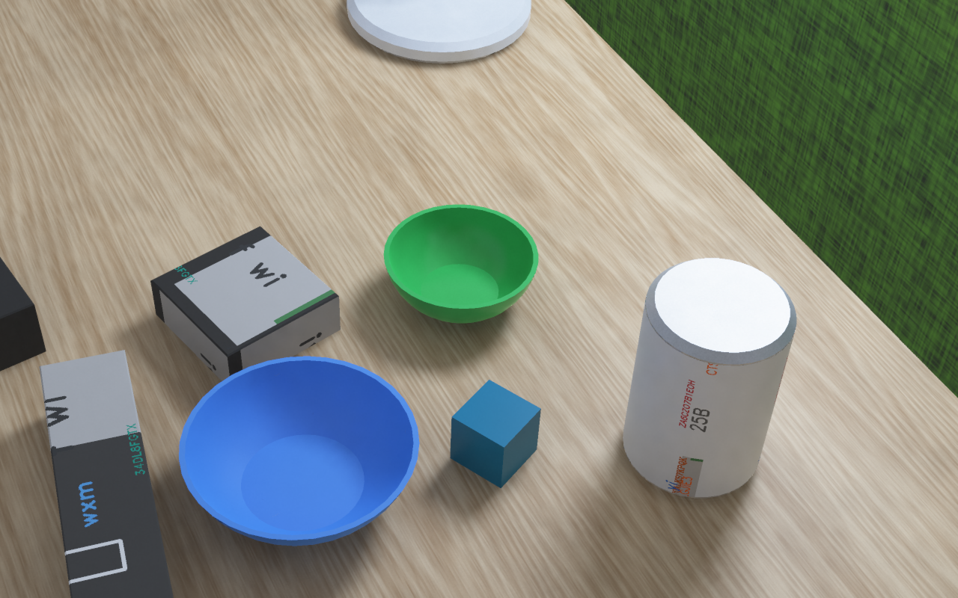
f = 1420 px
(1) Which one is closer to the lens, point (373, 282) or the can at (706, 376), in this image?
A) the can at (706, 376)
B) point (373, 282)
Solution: A
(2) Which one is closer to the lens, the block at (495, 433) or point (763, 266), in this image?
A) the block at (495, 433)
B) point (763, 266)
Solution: A
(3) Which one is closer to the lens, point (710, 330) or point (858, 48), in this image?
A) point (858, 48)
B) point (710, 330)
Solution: B
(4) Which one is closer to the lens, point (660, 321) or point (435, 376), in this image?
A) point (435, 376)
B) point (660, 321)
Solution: B
